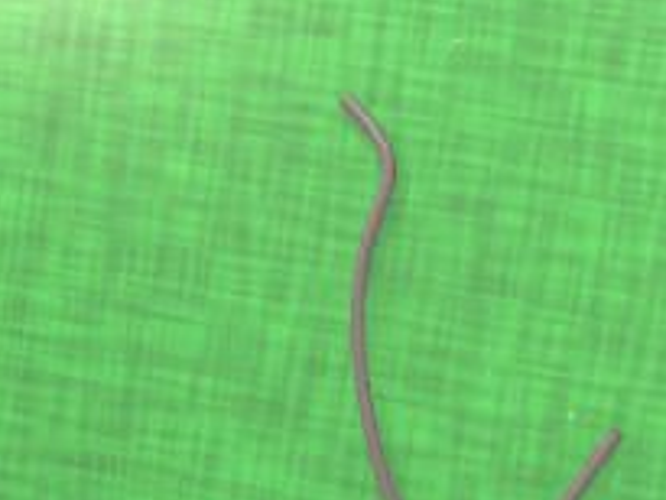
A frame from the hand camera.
closer: the spot at (11, 241) or the spot at (576, 37) ... the spot at (576, 37)
depth at the spot at (115, 27) ... 41.2cm
the spot at (339, 271) observed depth ... 37.7cm
lens-to-spot at (271, 310) distance ... 38.5cm
